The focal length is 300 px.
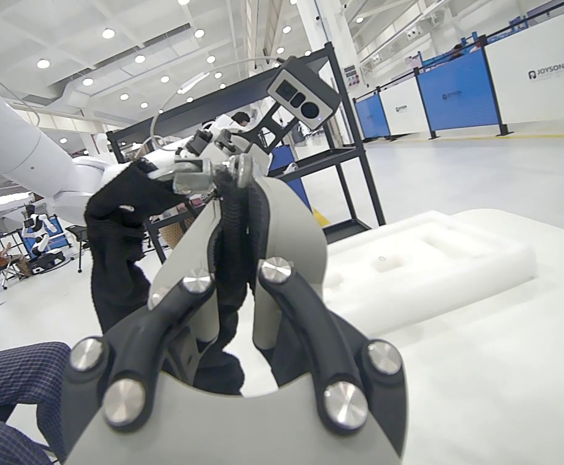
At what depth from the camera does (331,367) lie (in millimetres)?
69

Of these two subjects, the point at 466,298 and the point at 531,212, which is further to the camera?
the point at 531,212

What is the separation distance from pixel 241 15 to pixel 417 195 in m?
5.275

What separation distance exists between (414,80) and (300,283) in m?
3.814

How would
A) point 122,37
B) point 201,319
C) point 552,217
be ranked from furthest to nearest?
point 122,37 > point 552,217 > point 201,319

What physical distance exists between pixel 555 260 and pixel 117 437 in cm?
50.7

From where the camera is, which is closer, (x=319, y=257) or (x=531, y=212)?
(x=319, y=257)

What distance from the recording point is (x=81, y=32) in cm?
403.9

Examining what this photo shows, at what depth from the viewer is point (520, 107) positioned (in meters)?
2.305

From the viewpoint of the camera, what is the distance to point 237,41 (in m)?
5.733

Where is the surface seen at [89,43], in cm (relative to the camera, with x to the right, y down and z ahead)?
(-333.1, -326.7, 432.0)

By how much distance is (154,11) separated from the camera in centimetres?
428.7

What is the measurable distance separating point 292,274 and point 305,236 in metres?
0.017

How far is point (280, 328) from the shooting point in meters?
0.089

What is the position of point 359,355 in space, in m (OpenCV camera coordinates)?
(0.019, 0.030, 0.077)

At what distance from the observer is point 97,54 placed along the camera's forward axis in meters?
4.693

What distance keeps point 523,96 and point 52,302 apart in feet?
14.698

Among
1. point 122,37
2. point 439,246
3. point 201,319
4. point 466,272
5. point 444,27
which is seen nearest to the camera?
point 201,319

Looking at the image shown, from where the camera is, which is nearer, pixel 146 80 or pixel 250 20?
pixel 250 20

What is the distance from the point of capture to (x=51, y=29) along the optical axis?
369.3 cm

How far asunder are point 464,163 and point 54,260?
546.8 centimetres

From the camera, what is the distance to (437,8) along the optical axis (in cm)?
481.9

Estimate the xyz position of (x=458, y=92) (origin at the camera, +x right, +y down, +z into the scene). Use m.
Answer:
(1.664, -1.312, 2.731)
